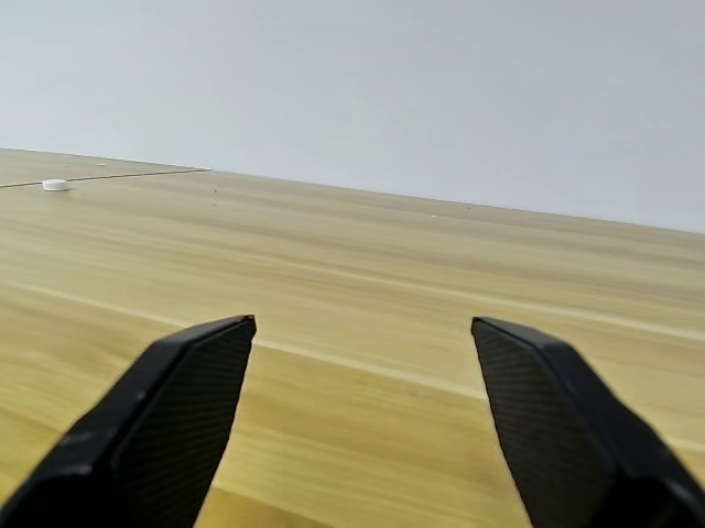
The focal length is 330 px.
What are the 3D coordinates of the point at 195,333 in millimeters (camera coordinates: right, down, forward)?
(-37, 11, 75)

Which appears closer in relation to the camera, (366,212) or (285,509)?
(285,509)

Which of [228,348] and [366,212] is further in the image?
[366,212]

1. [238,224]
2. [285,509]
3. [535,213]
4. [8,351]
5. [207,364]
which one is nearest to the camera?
[207,364]

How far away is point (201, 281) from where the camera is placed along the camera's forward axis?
0.816ft

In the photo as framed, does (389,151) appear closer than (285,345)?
No

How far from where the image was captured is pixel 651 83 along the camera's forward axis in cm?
41.4

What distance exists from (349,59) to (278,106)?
13.5cm

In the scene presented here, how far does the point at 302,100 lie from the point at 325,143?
0.070m

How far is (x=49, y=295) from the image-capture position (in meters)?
0.213

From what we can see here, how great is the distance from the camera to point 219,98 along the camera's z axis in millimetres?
558

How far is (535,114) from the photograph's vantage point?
1.505 feet

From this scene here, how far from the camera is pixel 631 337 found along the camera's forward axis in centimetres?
22.1

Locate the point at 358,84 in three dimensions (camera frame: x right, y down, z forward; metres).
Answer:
(-0.001, -0.297, 0.493)

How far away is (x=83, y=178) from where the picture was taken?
515mm

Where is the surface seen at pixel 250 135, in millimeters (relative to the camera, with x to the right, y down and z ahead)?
(-188, -258, 577)

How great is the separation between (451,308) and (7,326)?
0.264 meters

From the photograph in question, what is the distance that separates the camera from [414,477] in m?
0.117

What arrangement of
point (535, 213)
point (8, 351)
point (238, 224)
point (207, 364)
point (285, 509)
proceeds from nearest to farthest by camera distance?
point (207, 364) → point (285, 509) → point (8, 351) → point (238, 224) → point (535, 213)

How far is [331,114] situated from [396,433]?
51.2cm

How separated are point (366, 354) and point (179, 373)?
0.409 feet

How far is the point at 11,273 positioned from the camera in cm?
23.4

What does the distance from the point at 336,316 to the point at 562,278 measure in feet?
0.708
